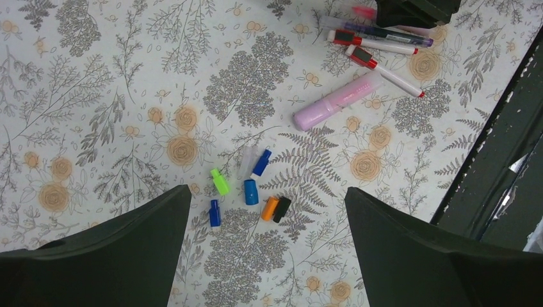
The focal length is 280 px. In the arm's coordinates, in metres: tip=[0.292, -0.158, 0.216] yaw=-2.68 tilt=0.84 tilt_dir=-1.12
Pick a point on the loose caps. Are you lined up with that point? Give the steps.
Loose caps: pixel (250, 192)
Going straight down, the gripper lands at: (269, 165)
Gap right in the image: about -0.025 m
Gap up in the image: about -0.034 m
Image right, in the arm's axes = (cos(yaw), sin(yaw)) = (cos(-2.68), sin(-2.68)) = (-0.895, -0.445)
Image up, in the arm's axes = (-sin(yaw), cos(yaw)) = (0.445, -0.895)
Move = gap right * image right + gap up * image up = -0.025 * (-0.895, -0.445) + (-0.034) * (0.445, -0.895) = (0.007, 0.042) m
Goal = tip + move = (0.292, -0.158) + (0.007, 0.042) = (0.299, -0.116) m
Length of the move = sqrt(0.007^2 + 0.042^2) = 0.043 m
Lined up (within 0.02 m)? 0.043 >= 0.02, so no
